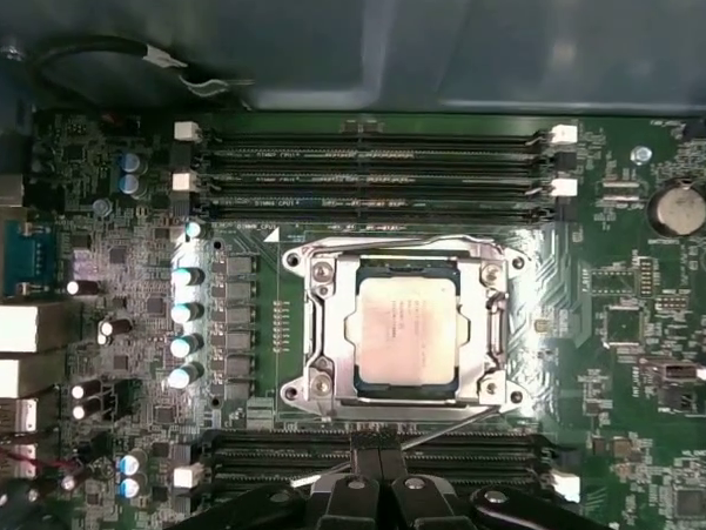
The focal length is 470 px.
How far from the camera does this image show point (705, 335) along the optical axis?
0.20 meters

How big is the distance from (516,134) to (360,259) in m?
0.08

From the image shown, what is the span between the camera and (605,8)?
0.403ft

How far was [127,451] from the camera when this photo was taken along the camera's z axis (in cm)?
19.3

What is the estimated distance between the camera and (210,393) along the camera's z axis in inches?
7.62

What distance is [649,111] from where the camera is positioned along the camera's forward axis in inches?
7.66

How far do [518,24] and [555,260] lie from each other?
10.0 cm

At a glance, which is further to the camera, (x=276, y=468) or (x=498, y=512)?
(x=276, y=468)

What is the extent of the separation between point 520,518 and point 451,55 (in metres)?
0.13

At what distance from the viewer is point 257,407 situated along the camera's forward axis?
7.65 inches

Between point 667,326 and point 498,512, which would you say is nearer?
point 498,512

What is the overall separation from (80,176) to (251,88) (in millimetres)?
83

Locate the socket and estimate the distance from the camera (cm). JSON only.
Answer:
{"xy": [403, 328], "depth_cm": 18.7}

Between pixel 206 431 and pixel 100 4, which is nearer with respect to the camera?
pixel 100 4

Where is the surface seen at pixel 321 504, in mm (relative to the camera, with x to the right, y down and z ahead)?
(-7, 54, 103)

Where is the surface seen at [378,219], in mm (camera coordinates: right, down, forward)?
(11, -19, 194)

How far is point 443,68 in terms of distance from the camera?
161 mm

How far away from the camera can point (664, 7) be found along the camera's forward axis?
12.3cm
